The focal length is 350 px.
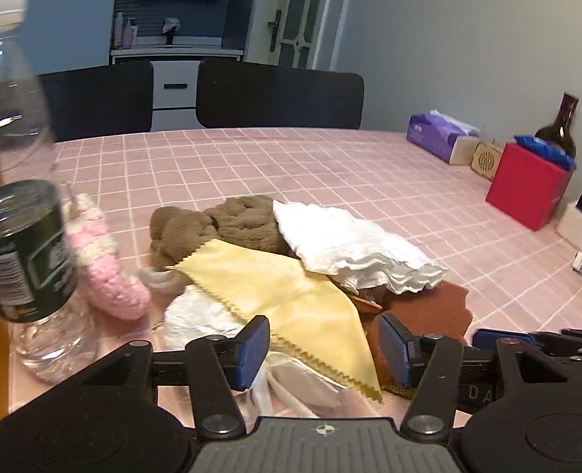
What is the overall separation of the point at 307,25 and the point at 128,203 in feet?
4.809

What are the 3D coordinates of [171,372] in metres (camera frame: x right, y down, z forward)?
(-0.034, 0.038, 0.090)

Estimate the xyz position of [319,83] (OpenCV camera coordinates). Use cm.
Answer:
(6.0, -36.0, 76.9)

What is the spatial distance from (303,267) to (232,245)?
0.179 ft

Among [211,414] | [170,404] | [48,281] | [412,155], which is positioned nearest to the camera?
[211,414]

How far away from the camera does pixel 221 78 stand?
27.61 inches

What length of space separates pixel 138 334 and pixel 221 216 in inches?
4.62

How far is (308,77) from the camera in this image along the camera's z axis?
75.7 centimetres

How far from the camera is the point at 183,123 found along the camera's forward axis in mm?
1917

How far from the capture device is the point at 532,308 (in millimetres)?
316

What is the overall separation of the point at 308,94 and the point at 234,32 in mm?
1590

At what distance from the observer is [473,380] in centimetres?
8.2

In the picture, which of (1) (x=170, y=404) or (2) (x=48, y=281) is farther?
(1) (x=170, y=404)

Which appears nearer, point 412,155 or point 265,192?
point 265,192

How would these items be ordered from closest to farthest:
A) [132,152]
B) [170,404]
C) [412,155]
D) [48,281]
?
[48,281]
[170,404]
[132,152]
[412,155]

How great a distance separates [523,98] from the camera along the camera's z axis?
0.597m

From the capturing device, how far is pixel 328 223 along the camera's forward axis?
0.932 feet

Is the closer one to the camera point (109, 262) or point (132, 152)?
point (109, 262)

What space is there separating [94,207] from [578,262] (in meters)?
0.632

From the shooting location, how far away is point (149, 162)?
48.0cm

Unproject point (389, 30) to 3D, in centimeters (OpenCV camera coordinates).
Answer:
(28.7, -63.7, 91.4)

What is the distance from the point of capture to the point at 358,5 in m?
1.006

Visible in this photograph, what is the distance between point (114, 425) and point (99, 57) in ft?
6.270
